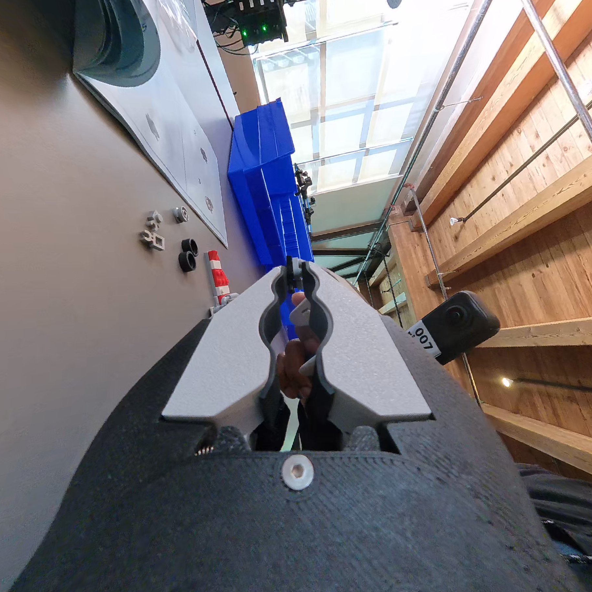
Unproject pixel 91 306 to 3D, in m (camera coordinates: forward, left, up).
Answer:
(0.104, 0.081, -0.004)

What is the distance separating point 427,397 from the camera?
0.07 metres

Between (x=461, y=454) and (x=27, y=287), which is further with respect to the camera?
(x=27, y=287)

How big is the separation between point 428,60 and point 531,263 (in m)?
2.53

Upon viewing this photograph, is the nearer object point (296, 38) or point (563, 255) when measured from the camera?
point (296, 38)

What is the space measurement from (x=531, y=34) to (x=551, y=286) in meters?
2.48

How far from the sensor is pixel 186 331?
174 mm

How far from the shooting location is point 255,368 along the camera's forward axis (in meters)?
0.08

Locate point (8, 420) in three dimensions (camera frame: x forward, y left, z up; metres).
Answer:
(0.071, 0.077, -0.033)

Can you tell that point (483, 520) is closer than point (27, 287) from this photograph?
Yes

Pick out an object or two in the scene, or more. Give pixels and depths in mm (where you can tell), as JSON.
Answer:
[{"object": "blue bin", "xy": [268, 184]}, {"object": "red-and-white sub-build", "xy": [217, 280], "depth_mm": 234}]

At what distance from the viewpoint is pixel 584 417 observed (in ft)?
9.23

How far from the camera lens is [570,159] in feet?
7.97

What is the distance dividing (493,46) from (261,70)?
2319 mm

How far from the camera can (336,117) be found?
329.4cm

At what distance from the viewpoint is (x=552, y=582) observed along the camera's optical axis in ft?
0.13

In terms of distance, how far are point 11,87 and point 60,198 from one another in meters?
0.04

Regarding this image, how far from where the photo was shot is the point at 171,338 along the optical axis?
0.16 meters
